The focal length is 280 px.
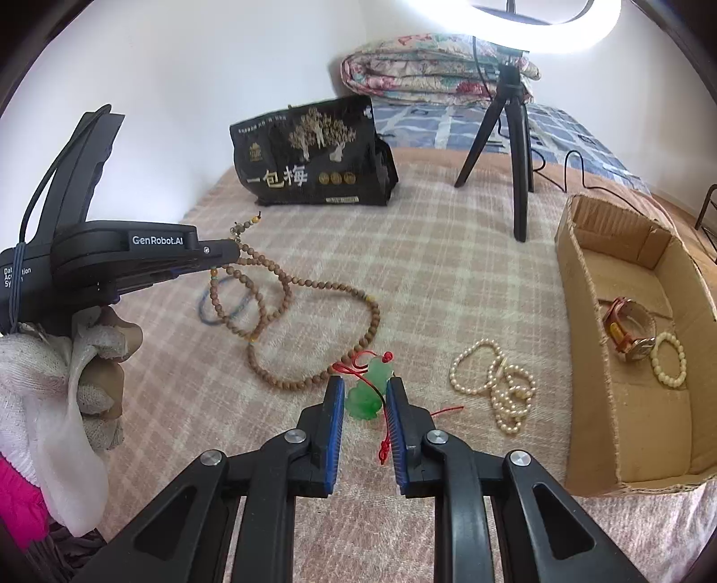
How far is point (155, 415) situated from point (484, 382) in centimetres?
29.6

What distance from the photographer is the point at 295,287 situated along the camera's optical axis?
0.27m

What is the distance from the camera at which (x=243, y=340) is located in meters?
0.24

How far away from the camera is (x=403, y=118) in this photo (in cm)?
66.9

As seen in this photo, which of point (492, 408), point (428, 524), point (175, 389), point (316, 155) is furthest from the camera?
point (316, 155)

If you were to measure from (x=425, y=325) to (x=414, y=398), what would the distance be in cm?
6.0

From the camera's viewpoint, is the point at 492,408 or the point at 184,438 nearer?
the point at 492,408

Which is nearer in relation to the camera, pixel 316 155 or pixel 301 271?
pixel 301 271

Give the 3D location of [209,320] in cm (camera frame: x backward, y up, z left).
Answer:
(-26.2, -0.9, 16.0)

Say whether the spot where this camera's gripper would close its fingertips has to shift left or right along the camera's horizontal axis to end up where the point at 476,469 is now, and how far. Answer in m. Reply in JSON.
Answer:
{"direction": "right", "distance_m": 0.030}

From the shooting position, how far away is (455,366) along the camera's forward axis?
0.18 m

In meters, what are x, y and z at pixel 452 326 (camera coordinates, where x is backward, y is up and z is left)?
(-0.209, -0.011, -0.072)

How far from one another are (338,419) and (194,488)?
53 mm

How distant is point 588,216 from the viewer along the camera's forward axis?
20.1 centimetres

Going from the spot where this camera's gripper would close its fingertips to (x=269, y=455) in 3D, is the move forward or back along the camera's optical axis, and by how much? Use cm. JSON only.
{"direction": "back", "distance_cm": 6.2}

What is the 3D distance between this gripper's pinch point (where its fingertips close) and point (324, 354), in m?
0.09

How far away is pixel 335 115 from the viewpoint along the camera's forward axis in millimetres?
263

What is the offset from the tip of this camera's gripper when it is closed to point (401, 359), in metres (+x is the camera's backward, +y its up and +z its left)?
(-0.070, 0.002, -0.028)

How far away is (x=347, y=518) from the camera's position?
13.6cm

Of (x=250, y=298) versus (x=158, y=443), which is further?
(x=250, y=298)

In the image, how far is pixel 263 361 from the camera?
0.723ft

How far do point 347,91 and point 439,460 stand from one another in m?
1.31

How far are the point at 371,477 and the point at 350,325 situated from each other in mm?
120

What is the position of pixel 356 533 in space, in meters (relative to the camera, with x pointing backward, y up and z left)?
(-0.129, -0.136, 0.003)

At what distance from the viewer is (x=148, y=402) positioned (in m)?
0.21

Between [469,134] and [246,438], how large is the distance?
73.2 cm

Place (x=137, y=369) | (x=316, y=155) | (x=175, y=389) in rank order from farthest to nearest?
(x=316, y=155) > (x=137, y=369) > (x=175, y=389)
